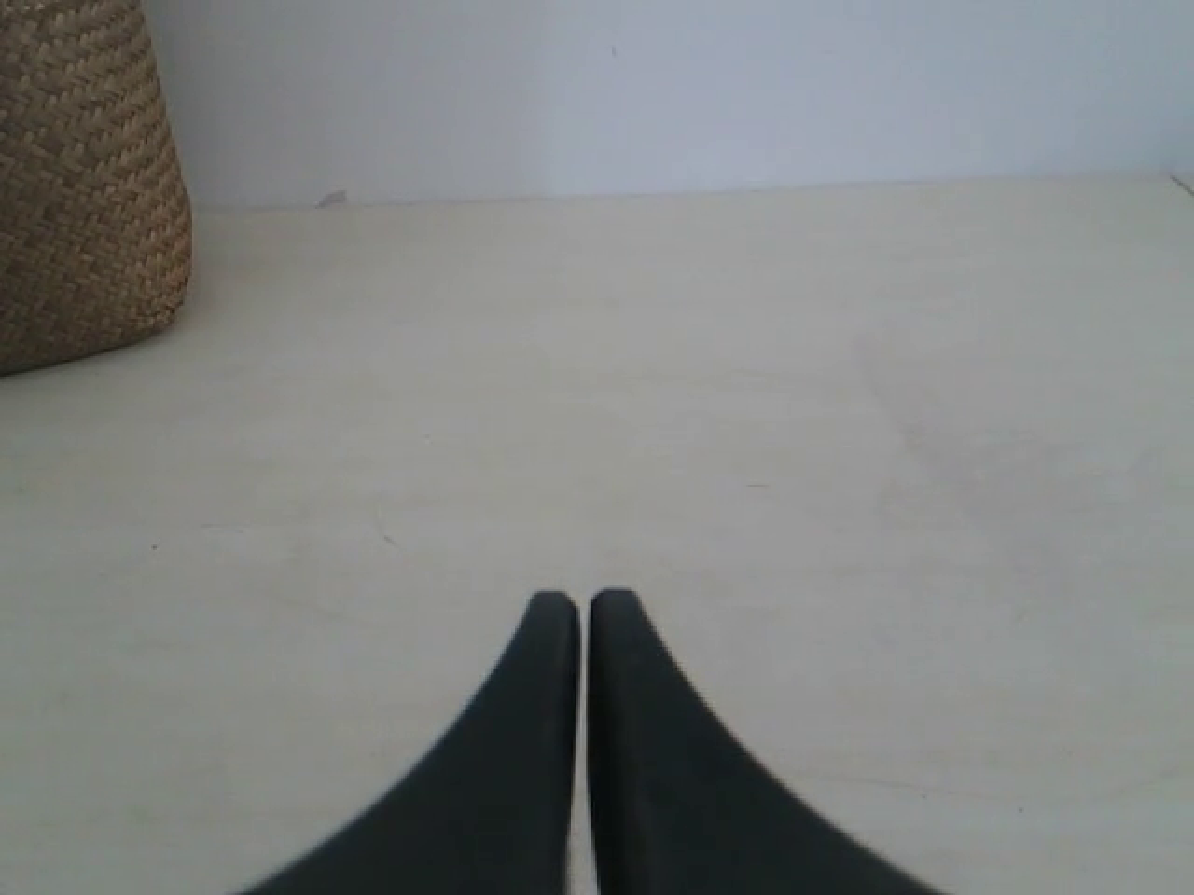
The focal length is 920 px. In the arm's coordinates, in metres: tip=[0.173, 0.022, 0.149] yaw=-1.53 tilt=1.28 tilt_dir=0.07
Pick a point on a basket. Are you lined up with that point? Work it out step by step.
Basket: at (84, 179)
Spot straight below the gripper: below the picture
Error right in the picture ≈ -0.258 m
Error up in the picture ≈ 0.359 m
Picture right, in the arm's axes = (cos(yaw), sin(yaw)) = (cos(-1.53), sin(-1.53)) = (0.041, -0.999)
Picture up, in the arm's axes = (-sin(yaw), cos(yaw)) = (0.999, 0.041)
Move = error right · picture right + error up · picture up = -0.258 · (0.041, -0.999) + 0.359 · (0.999, 0.041) = (0.348, 0.272) m
Goal = tip + move = (0.173, 0.022) + (0.348, 0.272) = (0.521, 0.294) m
Length of the move = √(0.348² + 0.272²) = 0.442 m
Lined up (within 0.02 m)? 0.442 ≥ 0.02, so no
